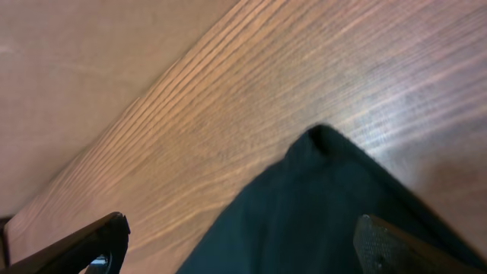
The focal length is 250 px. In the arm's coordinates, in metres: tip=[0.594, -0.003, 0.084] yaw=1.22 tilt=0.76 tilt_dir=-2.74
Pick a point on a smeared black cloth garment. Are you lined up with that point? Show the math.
Smeared black cloth garment: pixel (281, 231)
Going straight down, the gripper lands at: (311, 197)
Error right in the picture ≈ -0.022 m
Error up in the picture ≈ -0.025 m
Picture right, in the arm's axes = (cos(yaw), sin(yaw)) = (cos(1.22), sin(1.22)) = (0.344, 0.939)
Picture up, in the arm's axes = (-sin(yaw), cos(yaw)) = (-0.939, 0.344)
Move = error right · picture right + error up · picture up = -0.022 · (0.344, 0.939) + (-0.025) · (-0.939, 0.344) = (0.016, -0.029) m
New position = tip + move = (0.594, -0.003) + (0.016, -0.029) = (0.610, -0.032) m
Distance to move = √(0.016² + (-0.029)²) = 0.033 m
Lined up (within 0.02 m)? 0.033 ≥ 0.02, so no
